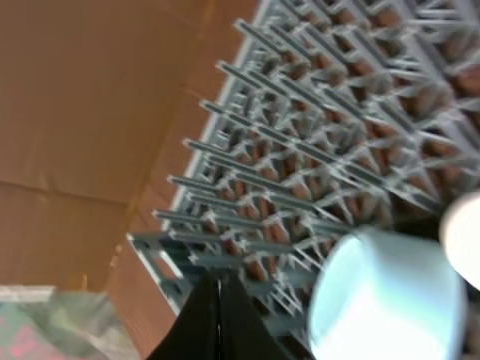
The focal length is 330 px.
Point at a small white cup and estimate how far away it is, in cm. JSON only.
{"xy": [389, 304], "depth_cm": 19.6}
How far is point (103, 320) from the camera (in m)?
0.732
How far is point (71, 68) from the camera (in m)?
0.526
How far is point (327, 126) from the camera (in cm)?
35.0
